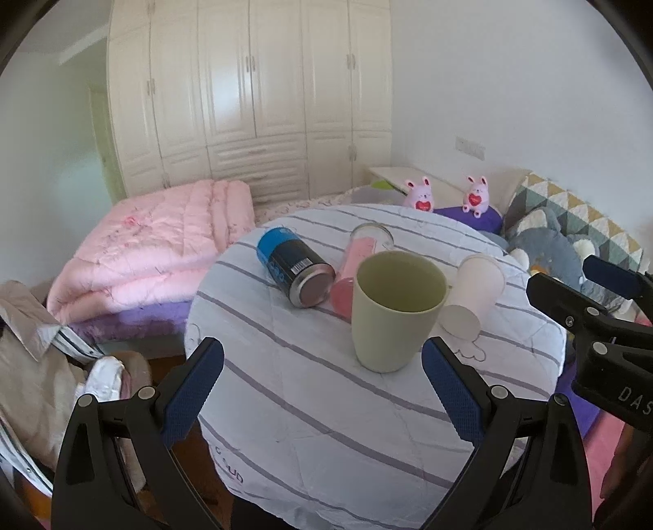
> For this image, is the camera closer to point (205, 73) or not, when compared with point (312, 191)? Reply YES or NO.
YES
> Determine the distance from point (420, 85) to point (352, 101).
0.59 meters
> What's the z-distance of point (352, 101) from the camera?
1.74 meters
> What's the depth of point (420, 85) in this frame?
1.40 meters
